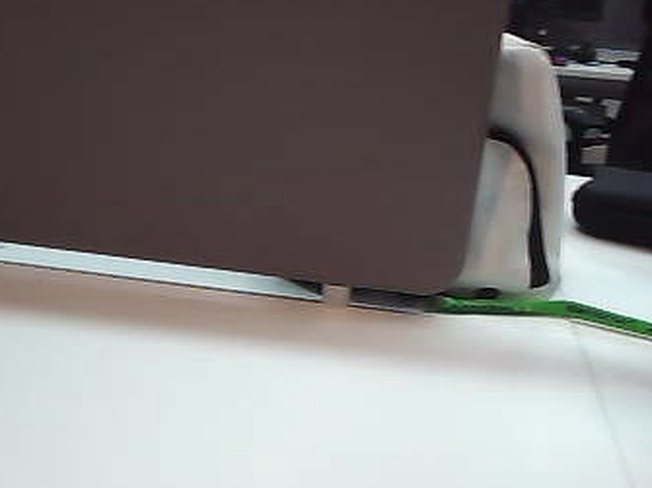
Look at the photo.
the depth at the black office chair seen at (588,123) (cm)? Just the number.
355.8
